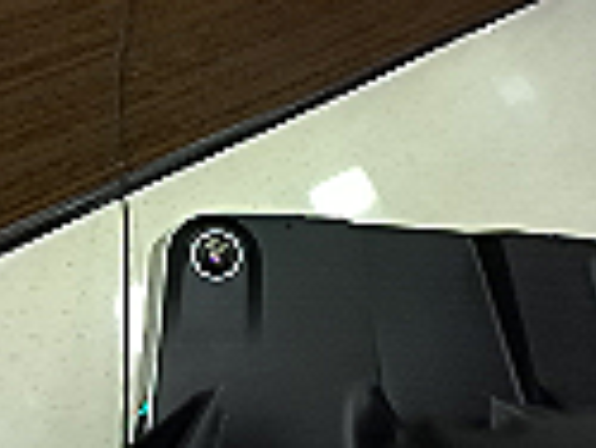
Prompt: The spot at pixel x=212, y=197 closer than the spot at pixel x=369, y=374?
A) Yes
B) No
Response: B

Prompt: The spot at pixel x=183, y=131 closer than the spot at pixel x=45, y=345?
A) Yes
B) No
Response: B

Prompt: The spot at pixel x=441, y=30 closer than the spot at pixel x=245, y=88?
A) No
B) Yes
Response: A

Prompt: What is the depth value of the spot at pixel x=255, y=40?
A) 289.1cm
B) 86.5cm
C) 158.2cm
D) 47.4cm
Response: B

